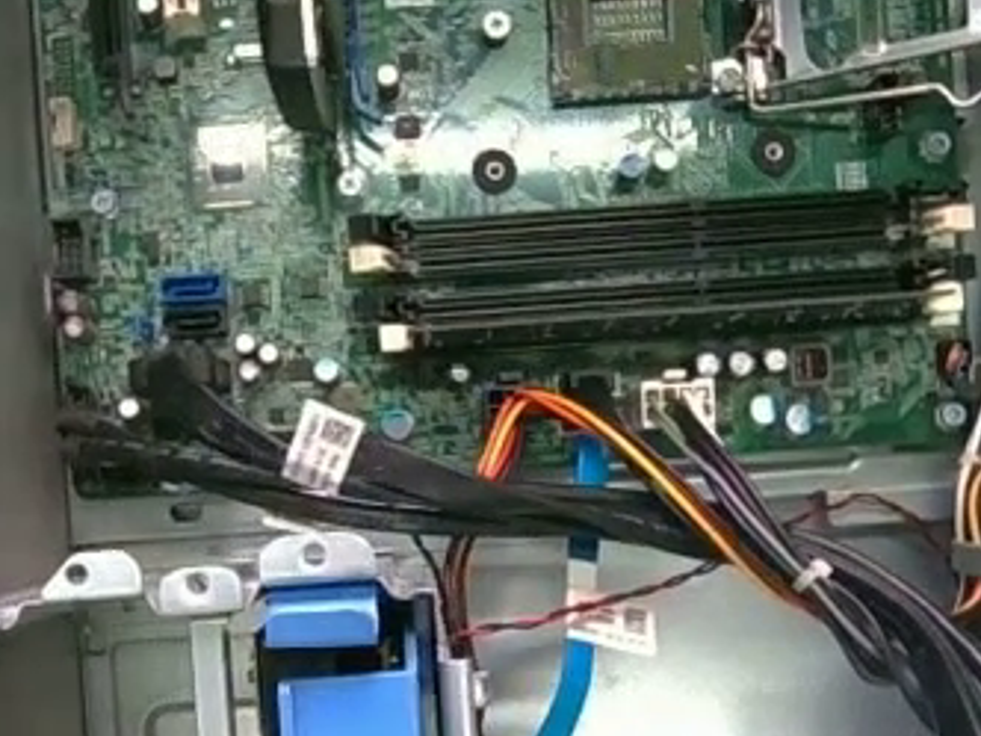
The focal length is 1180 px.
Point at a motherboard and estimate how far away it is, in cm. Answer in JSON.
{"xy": [412, 143], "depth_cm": 31.5}
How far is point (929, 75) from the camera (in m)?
0.308
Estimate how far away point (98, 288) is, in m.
0.315
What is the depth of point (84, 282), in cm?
31.2
